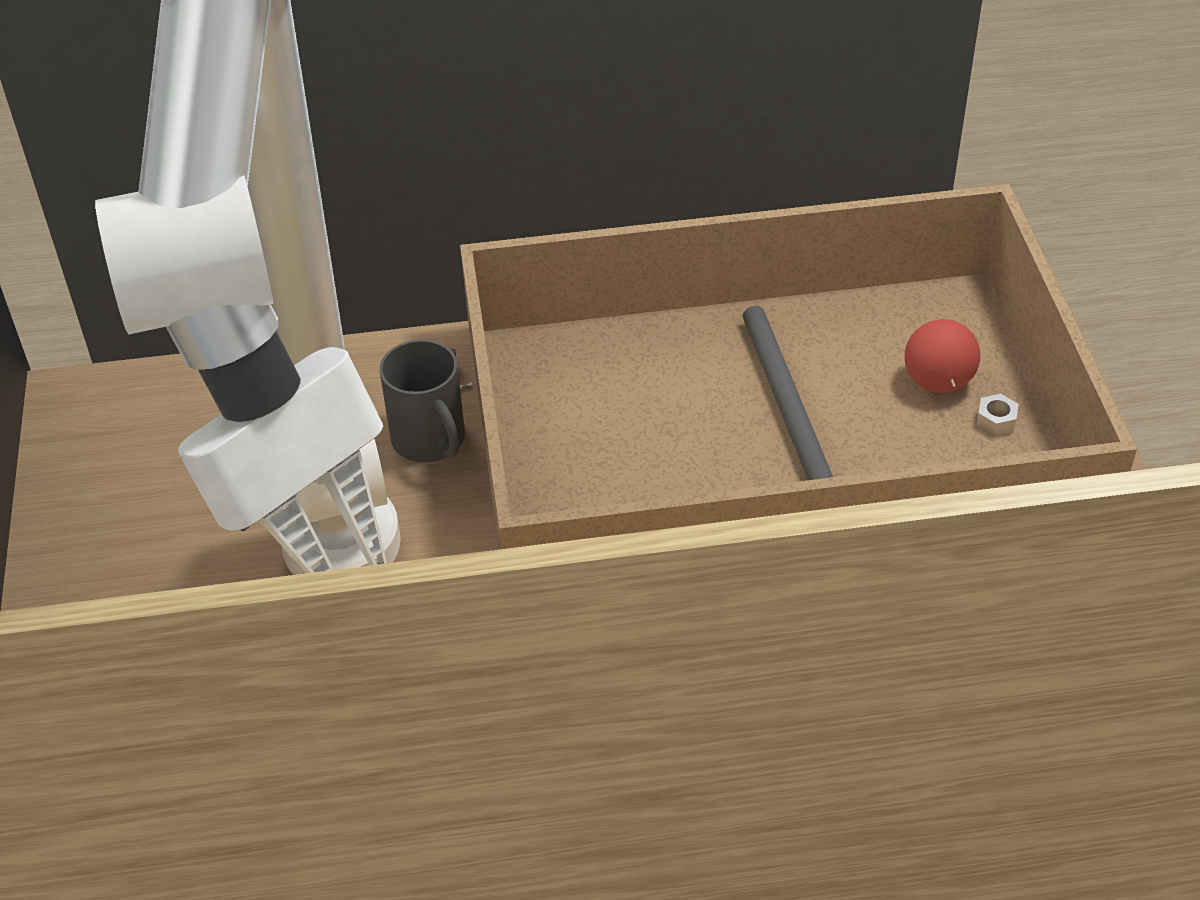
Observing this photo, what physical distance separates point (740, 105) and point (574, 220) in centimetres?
26.8

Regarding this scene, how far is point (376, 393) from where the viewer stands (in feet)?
6.248

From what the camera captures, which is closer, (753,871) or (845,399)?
(753,871)

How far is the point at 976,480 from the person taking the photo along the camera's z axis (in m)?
1.659

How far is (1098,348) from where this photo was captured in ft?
9.522

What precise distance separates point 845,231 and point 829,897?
2.371 ft

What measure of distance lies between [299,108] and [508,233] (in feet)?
3.548

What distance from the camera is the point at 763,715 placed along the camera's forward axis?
54.21 inches

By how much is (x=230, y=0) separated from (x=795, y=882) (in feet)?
2.976

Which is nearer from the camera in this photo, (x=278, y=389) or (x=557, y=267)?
(x=278, y=389)

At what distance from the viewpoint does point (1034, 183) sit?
10.486 ft

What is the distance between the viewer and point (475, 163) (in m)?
2.247

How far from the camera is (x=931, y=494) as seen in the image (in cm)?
166.4

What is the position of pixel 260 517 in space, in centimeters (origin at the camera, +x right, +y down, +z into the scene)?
(-23.2, 4.6, 121.4)

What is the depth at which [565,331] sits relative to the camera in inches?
77.06

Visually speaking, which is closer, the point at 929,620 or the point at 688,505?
the point at 929,620

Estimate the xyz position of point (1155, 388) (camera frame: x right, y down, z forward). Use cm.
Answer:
(88.9, -9.8, 283.7)
